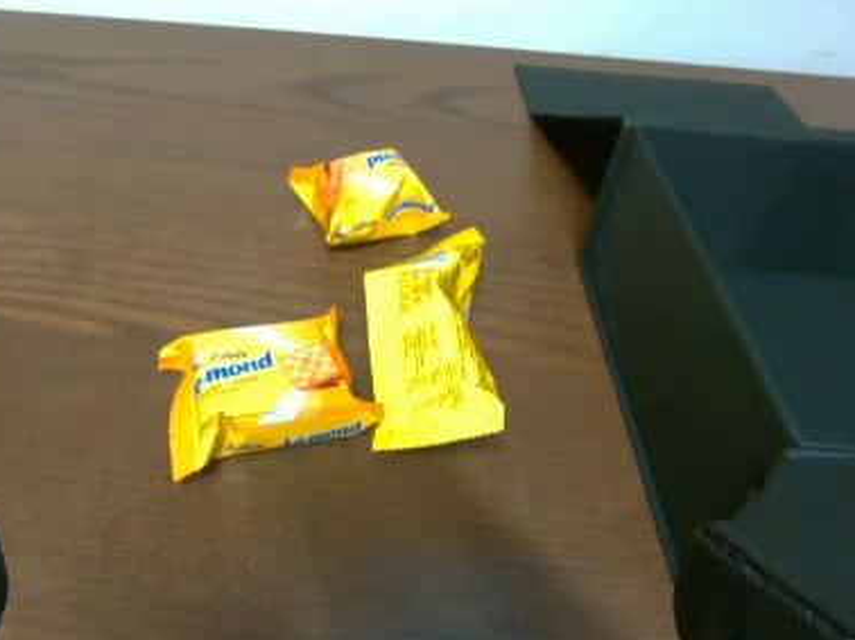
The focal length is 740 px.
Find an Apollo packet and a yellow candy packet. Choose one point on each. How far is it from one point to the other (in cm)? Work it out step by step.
Apollo packet: at (263, 396), depth ≈ 27.4 cm
Yellow candy packet: at (437, 396), depth ≈ 27.9 cm
Offset across the image ≈ 6.6 cm
Depth offset = 27.9 - 27.4 = 0.5 cm
Total distance = √(offset across the image² + depth offset²) = √(6.6² + 0.5²) = 6.6 cm
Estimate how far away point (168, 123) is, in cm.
47.0
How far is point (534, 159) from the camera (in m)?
0.46
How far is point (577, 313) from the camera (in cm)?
35.7
